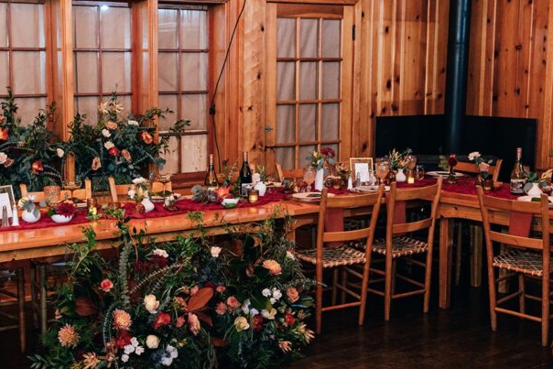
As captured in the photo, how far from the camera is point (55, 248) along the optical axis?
4201 millimetres

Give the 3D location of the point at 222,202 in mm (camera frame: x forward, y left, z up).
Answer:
(5145, 358, -119)

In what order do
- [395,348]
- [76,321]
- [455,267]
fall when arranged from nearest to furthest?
[76,321] → [395,348] → [455,267]

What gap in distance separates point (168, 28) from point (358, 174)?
2.17 metres

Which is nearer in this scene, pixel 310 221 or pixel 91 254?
pixel 91 254

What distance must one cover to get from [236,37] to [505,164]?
9.28ft

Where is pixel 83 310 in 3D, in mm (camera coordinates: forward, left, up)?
(4042, 994, -651)

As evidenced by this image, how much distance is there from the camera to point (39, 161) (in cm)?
587

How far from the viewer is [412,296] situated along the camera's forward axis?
238 inches

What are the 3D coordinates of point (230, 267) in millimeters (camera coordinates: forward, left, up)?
(4468, 263, -471)

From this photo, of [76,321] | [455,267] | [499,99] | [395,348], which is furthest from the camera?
[499,99]

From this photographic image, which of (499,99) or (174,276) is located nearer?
(174,276)

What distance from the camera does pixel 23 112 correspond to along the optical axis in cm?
621

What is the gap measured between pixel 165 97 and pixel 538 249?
3315mm

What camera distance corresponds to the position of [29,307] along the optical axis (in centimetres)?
547

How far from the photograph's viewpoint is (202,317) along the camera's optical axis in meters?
4.29

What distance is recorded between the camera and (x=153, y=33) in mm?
6480

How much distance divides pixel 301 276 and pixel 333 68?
3.36 m

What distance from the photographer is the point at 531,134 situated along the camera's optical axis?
24.3ft

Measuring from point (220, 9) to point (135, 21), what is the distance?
31.3 inches

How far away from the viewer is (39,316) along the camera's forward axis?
16.5 ft

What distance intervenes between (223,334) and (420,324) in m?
1.58

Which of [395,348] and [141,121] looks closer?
[395,348]
